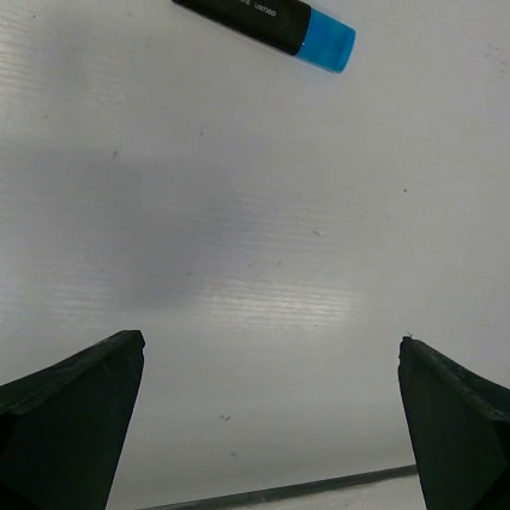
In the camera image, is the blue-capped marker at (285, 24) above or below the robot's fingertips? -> above
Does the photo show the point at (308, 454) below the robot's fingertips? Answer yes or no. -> yes
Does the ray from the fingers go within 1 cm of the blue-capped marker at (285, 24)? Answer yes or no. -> no
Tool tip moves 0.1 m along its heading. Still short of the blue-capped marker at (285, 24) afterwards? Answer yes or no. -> yes
